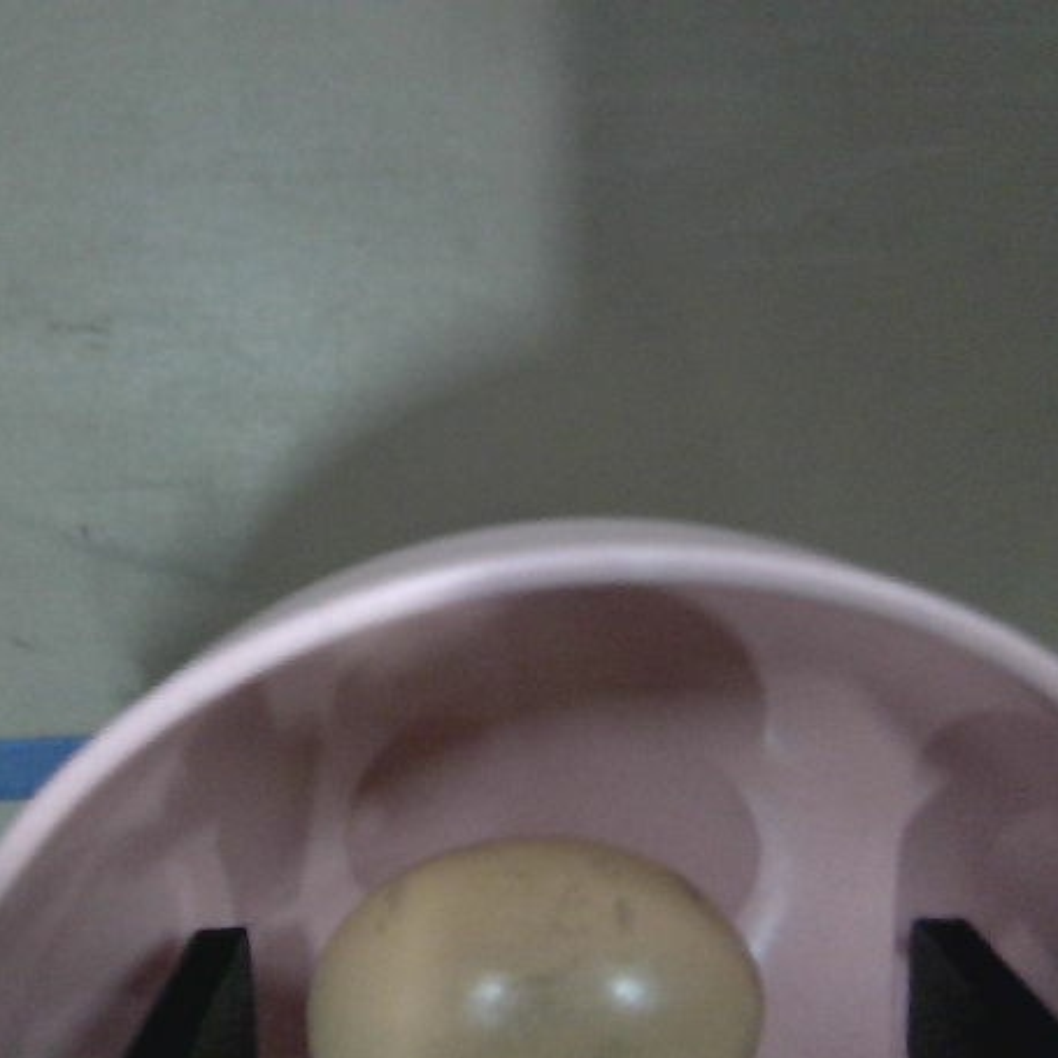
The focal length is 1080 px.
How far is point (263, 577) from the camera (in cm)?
14.6
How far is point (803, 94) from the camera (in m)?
0.129
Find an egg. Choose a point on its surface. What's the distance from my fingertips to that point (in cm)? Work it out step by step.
Where the fingertips would meet: pixel (570, 948), depth ≈ 16.0 cm
Egg: pixel (519, 977), depth ≈ 12.3 cm
Ahead = object depth − fingertip depth = 12.3 − 16.0 = -3.7 cm
Right of the fingertips ≈ -0.9 cm
Down from the fingertips ≈ -1.0 cm
Total distance = √(ahead² + right² + down²) = √((-3.7)² + (-0.9)² + (-1.0)²) = 3.9 cm
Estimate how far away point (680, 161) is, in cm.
13.1
